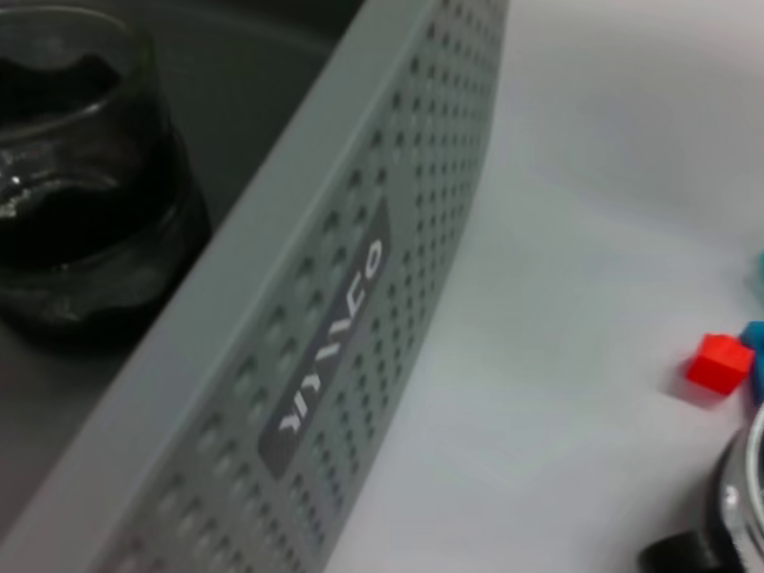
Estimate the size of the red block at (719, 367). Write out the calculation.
True span ≈ 1.8 cm
Opposite edges: (709, 388), (734, 338)
Span in pixels = √((734 - 709)² + (388 - 338)²) = 56 px
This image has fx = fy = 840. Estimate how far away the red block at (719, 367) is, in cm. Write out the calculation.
Distance = focal length · true span / span in pixels = 840 · 1.8 / 56 = 27.0 cm
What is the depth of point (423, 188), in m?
0.21
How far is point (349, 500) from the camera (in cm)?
23.7
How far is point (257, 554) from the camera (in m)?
0.17
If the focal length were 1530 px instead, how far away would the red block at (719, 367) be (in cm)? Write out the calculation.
Distance = focal length · true span / span in pixels = 1530 · 1.8 / 56 = 49.2 cm
